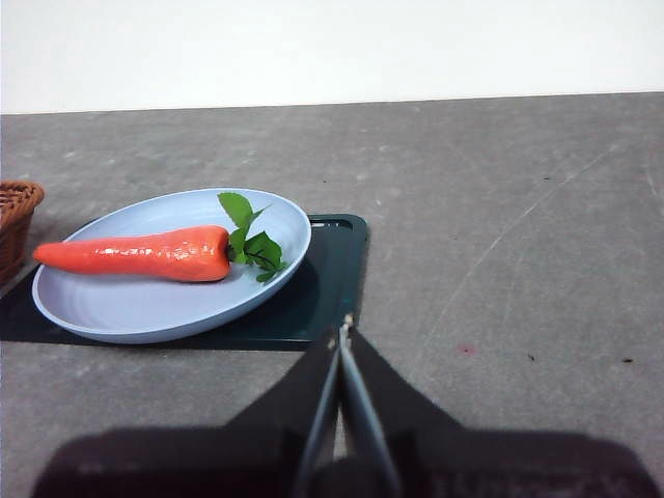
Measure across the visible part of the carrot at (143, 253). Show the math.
Actual span ≈ 14.0 cm
Opposite edges: (33, 253), (225, 253)
Apparent span = 225 - 33 = 192 px
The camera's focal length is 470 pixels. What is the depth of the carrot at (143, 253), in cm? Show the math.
Depth = focal length × actual span / apparent span = 470 × 14.0 / 192 = 34.3 cm
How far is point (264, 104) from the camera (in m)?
0.766
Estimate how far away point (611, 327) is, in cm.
29.6
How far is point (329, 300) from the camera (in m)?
0.334
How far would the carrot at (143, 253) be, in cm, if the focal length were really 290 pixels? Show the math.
Depth = focal length × actual span / apparent span = 290 × 14.0 / 192 = 21.1 cm
